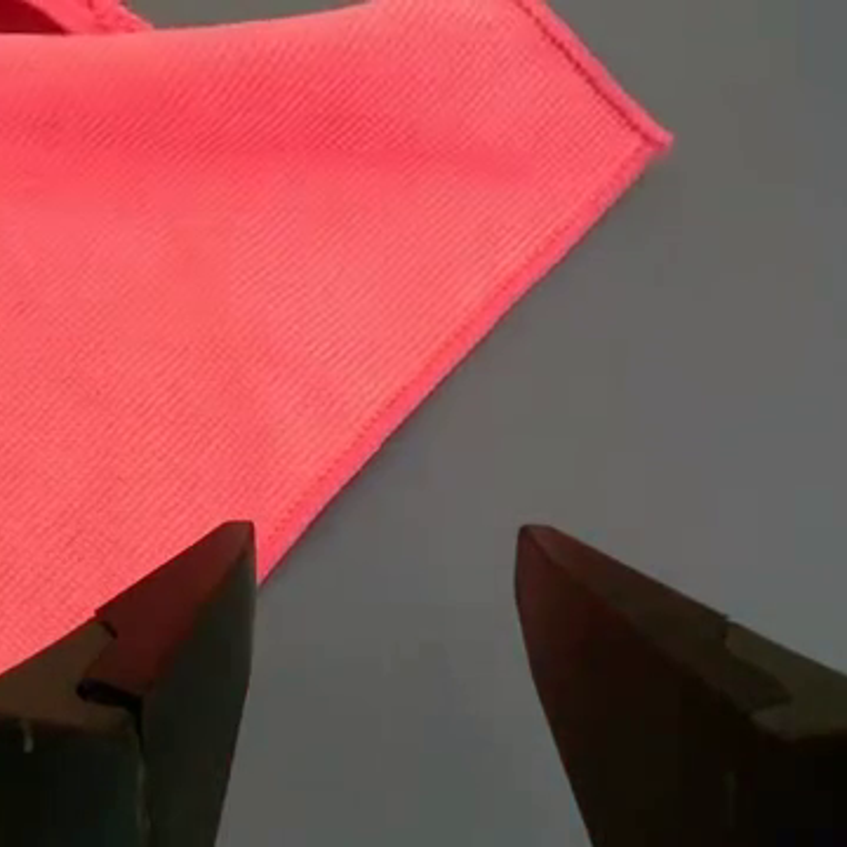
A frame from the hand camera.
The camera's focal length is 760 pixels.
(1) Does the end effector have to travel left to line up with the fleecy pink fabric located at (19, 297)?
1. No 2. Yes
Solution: 2
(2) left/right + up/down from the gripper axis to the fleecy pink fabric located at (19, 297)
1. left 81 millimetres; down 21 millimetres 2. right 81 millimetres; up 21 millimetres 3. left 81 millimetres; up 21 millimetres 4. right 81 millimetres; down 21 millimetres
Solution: 3
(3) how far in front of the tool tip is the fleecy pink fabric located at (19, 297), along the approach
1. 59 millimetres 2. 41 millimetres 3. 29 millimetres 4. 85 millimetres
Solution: 4
